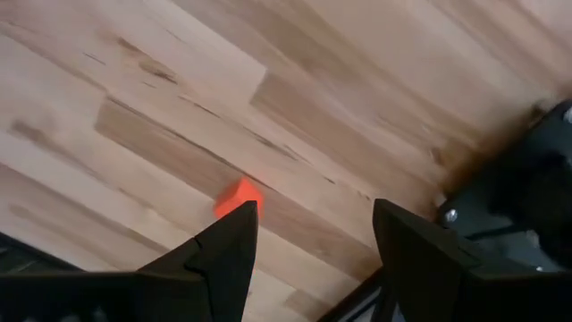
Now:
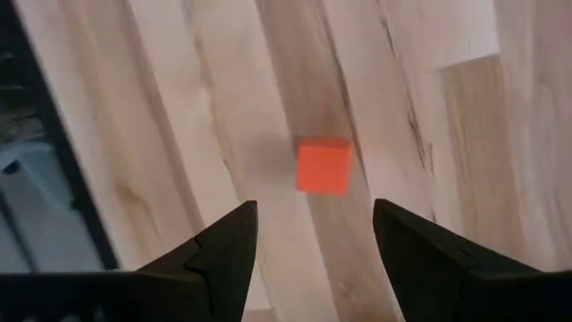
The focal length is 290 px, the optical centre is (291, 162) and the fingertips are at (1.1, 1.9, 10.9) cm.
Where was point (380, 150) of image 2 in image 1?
[265, 169]
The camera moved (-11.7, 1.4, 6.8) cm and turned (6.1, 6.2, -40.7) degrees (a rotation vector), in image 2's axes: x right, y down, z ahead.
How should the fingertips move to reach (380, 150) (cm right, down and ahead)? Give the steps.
Same point in image 1: (265, 169)
Lens distortion: small
With the camera's turn undone = (265, 169) rotated by (-6.1, -6.2, 40.7) degrees = (226, 168)
Parallax in x = 226 - 380 = -154 px
Pixels from centre = 226 - 291 = -65 px
Depth = (focal length * move right - pixels from centre * move ahead) / parallax = (290 * (-11.7) - (-65) * 6.8) / (-154) = (-3393 - (-442)) / (-154) = -2951 / (-154) = 19.2 cm
Right of the camera = (x - centre x) * depth / focal length = (380 - 291) * 19.2 / 290 = 5.9 cm
Down from the camera = (y - centre y) * depth / focal length = (150 - 162) * 19.2 / 290 = -0.8 cm
From the fingertips = (right, down, depth) - fingertips = (5.9, -0.8, 19.2) - (1.1, 1.9, 10.9) = (4.8, -2.7, 8.3) cm
Is that point where the fingertips would close? no
